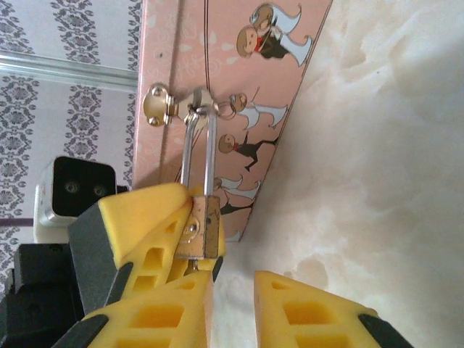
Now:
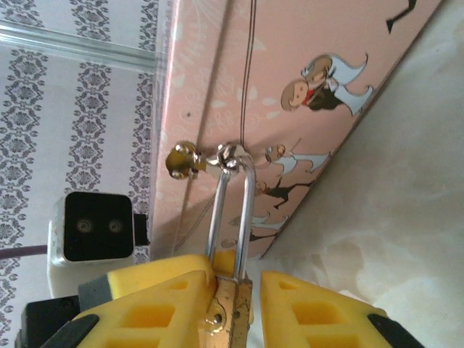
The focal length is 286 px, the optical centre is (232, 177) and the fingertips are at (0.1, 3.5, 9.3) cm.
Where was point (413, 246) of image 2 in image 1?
[368, 262]
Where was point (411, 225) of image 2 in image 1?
[365, 242]
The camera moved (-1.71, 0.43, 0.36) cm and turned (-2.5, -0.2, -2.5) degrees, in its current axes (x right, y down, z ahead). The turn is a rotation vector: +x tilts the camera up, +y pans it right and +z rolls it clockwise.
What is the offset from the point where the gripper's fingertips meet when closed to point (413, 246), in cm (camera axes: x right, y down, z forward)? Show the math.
In image 1: (368, 262)
Lens distortion: small
Without the rotation = (368, 262) rotated by (2.5, 0.2, 2.5) degrees = (364, 254)
Parallax in x = 364 − 413 = -49 px
Pixels from centre = 364 − 232 = 132 px
Depth = (focal length × move right − pixels from centre × move ahead) / parallax = (286 × (-1.71) − 132 × 0.36) / (-49) = (-489.06 − 47.52) / (-49) = -536.58 / (-49) = 11.0 cm
Right of the camera = (x − centre x) × depth / focal length = (413 − 232) × 11.0 / 286 = 7.0 cm
Down from the camera = (y − centre y) × depth / focal length = (246 − 177) × 11.0 / 286 = 2.7 cm
From the fingertips = (right, down, depth) − fingertips = (7.0, 2.7, 11.0) − (0.1, 3.5, 9.3) = (6.9, -0.8, 1.7) cm
Between the fingers? no
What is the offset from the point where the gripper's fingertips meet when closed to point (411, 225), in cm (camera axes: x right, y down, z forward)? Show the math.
In image 1: (365, 242)
Lens distortion: small
Without the rotation = (365, 242) rotated by (2.5, 0.2, 2.5) degrees = (362, 235)
Parallax in x = 362 − 411 = -49 px
Pixels from centre = 362 − 232 = 130 px
Depth = (focal length × move right − pixels from centre × move ahead) / parallax = (286 × (-1.71) − 130 × 0.36) / (-49) = (-489.06 − 46.8) / (-49) = -535.86 / (-49) = 10.9 cm
Right of the camera = (x − centre x) × depth / focal length = (411 − 232) × 10.9 / 286 = 6.8 cm
Down from the camera = (y − centre y) × depth / focal length = (225 − 177) × 10.9 / 286 = 1.8 cm
From the fingertips = (right, down, depth) − fingertips = (6.8, 1.8, 10.9) − (0.1, 3.5, 9.3) = (6.7, -1.7, 1.6) cm
Between the fingers? no
